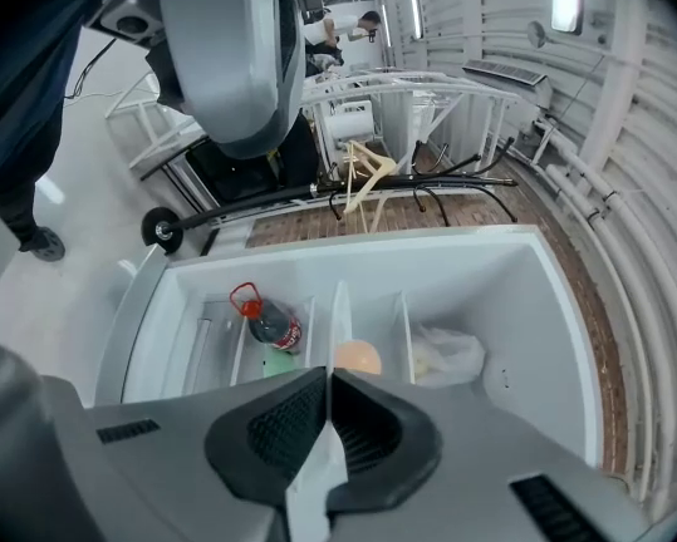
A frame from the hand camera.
- Does the surface at (293, 348) lie farther from the camera than the surface at (212, 330)? (Y/N)
- Y
- Can you tell how far the surface at (222, 197) is from the camera, in cm?
- 109.9 centimeters
- Tell which is farther away: the surface at (229, 346) or the surface at (487, 152).
- The surface at (487, 152)
- how far apart the surface at (376, 343) and the surface at (293, 348)
Answer in cm.
- 27.7 centimeters
- Need the closer of the surface at (376, 343) and the surface at (323, 139) to the camera.
- The surface at (376, 343)
